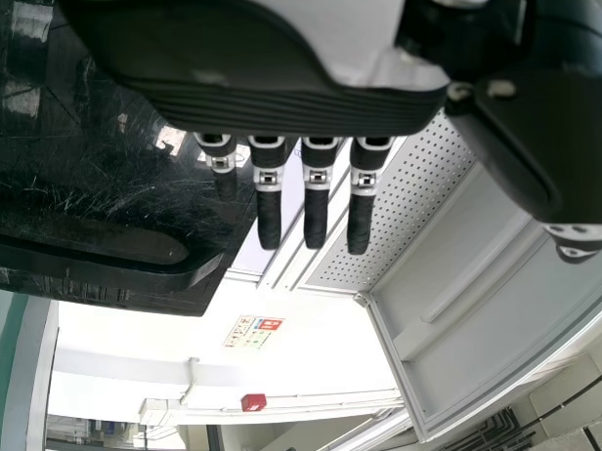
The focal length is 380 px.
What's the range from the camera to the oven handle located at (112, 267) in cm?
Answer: About 25.5 centimetres.
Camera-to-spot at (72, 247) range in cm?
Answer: About 24.6 centimetres.
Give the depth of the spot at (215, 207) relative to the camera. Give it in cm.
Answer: About 26.8 centimetres.
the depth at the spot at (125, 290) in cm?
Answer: About 29.6 centimetres.
